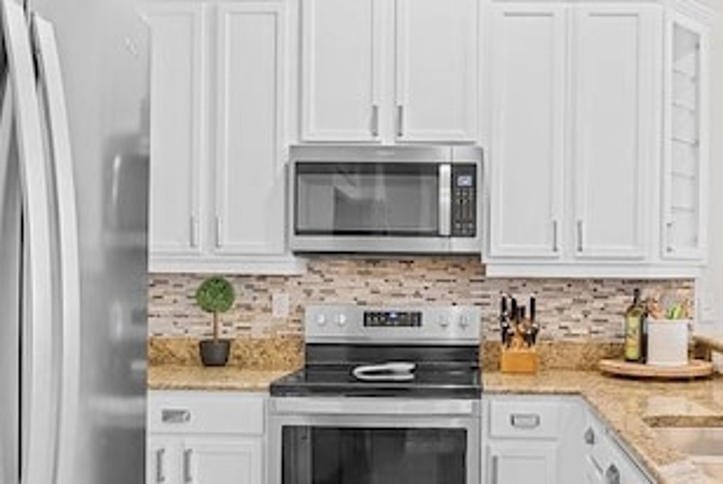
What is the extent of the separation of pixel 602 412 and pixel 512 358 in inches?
37.7

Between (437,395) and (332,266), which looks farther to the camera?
(332,266)

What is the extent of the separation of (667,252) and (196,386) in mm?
1857

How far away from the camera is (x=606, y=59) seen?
324cm

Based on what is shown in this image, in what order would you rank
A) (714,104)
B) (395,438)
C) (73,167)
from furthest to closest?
(714,104)
(395,438)
(73,167)

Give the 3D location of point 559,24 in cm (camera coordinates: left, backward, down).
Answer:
(-78, -326, -85)

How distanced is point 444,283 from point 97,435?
2409 mm

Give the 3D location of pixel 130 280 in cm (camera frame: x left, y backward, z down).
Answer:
(37, -144, 7)

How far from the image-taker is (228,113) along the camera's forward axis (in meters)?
3.39

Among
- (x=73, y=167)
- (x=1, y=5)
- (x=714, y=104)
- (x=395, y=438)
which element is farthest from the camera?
(x=714, y=104)

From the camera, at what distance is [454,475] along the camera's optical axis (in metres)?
2.90

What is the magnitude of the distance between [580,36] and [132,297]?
2.37 m

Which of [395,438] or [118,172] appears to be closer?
[118,172]

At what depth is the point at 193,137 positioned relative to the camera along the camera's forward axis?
3.41 m

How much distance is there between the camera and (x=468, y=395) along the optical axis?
290 cm

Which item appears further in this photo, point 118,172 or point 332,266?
point 332,266

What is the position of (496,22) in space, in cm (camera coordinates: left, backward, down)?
(-54, -329, -86)

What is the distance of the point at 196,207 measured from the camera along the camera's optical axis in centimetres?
340

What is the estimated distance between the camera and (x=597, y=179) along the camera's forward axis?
3227 millimetres

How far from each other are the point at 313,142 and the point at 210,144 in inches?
16.1

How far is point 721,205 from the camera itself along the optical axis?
11.7ft

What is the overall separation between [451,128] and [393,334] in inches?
35.7

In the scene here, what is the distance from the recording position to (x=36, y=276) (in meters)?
1.02
